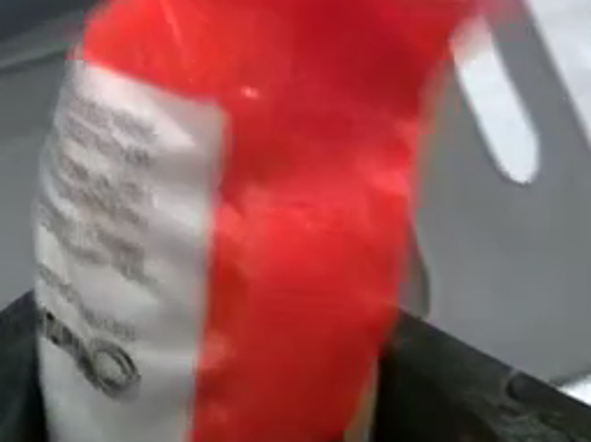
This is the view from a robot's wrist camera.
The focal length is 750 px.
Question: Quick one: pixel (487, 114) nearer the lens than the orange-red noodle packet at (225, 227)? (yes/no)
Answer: No

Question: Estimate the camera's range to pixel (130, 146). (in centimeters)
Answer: 6.6 cm

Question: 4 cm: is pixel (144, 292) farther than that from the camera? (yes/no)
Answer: Yes

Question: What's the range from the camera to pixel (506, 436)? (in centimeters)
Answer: 6.7 cm

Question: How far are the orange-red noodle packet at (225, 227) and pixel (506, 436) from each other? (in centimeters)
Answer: 2.8 cm

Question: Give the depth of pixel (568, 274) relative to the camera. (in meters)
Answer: 0.238 m

